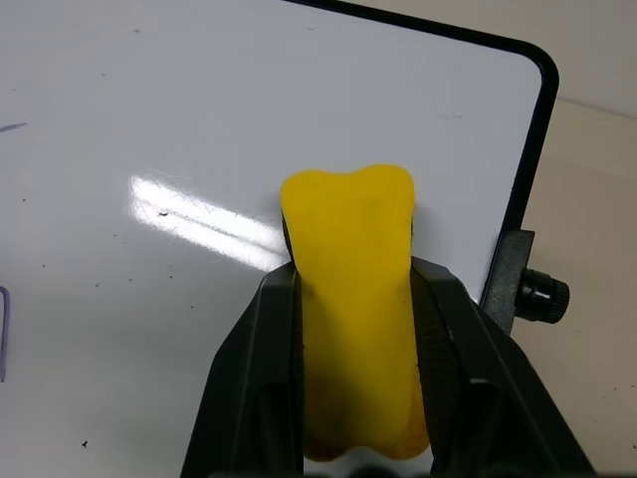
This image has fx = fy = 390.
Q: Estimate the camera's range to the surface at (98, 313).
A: 12.4 cm
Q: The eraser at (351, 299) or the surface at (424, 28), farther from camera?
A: the surface at (424, 28)
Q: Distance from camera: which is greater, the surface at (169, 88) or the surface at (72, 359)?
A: the surface at (169, 88)
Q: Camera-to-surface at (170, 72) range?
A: 14.4 cm
